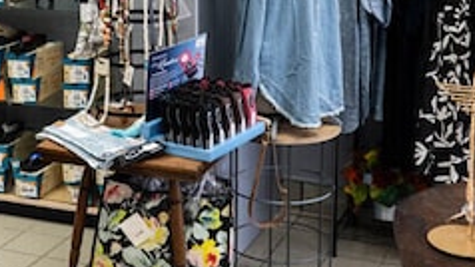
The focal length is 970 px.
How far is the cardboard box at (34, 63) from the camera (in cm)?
453.5
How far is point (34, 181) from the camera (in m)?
4.531
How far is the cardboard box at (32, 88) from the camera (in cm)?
454.9
